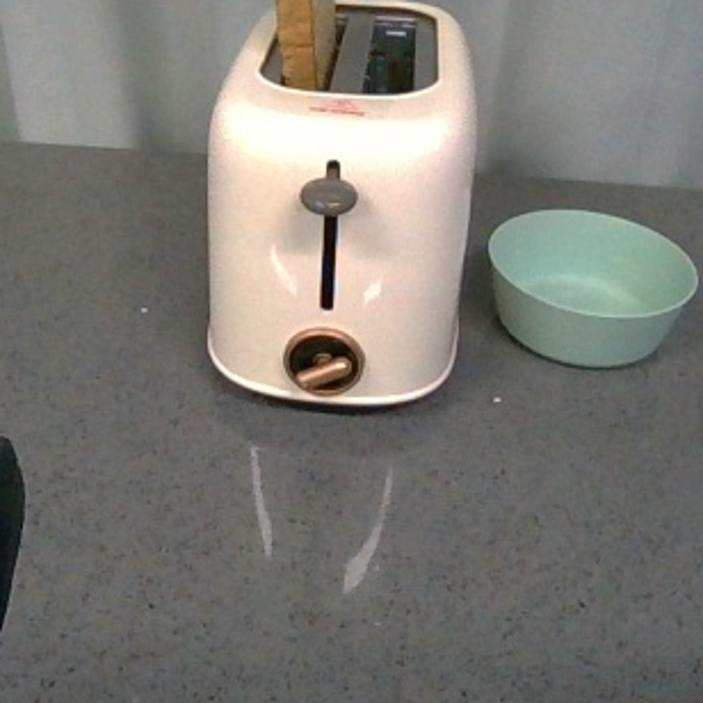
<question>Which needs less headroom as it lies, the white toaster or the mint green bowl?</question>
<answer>The mint green bowl.</answer>
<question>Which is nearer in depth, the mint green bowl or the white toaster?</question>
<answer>The white toaster.</answer>
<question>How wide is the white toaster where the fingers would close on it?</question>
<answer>About 4.7 inches.</answer>
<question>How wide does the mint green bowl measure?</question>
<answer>About 4.5 inches.</answer>
